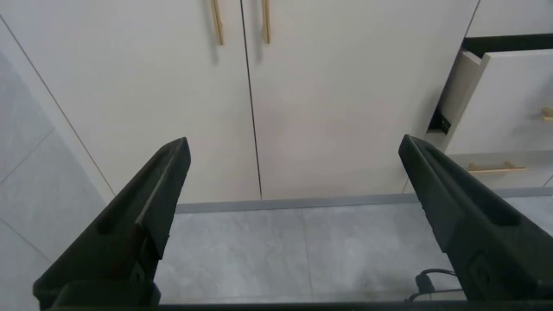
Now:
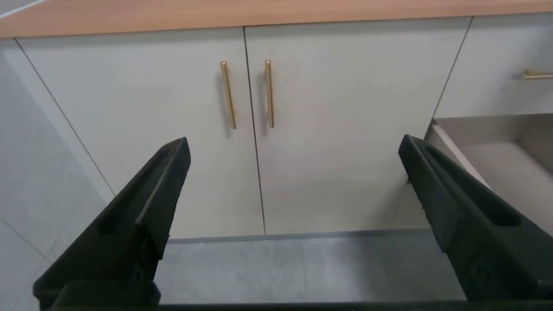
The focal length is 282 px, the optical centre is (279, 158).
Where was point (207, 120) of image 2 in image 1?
[188, 37]
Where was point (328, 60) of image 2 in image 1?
out of view
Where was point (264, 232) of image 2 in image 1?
[260, 197]
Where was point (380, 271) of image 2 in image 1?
[393, 242]
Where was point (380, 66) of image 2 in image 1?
out of view
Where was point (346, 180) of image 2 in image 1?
[356, 127]
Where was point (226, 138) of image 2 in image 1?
[214, 64]
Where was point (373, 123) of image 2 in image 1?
[390, 46]
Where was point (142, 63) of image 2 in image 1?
out of view
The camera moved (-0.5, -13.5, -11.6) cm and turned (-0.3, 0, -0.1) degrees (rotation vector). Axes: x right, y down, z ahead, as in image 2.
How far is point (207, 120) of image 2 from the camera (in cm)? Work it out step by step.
Same point in image 1: (188, 37)
Lens distortion: small
Without the rotation = (188, 37) rotated by (0.3, 0, 0.1) degrees = (188, 35)
Shift in y = 35 − 120 = -85 px
Pixels from centre = 35 − 158 = -123 px
Depth = (focal length × move down − pixels from centre × move ahead) ÷ shift = (282 × (-13.5) − (-123) × (-11.6)) ÷ (-85) = (-3807 − 1426.8) ÷ (-85) = -5233.8 ÷ (-85) = 61.6 cm
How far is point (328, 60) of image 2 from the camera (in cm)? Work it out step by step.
Same point in image 1: out of view, so can't triangulate
Estimated depth ≈ 53.4 cm
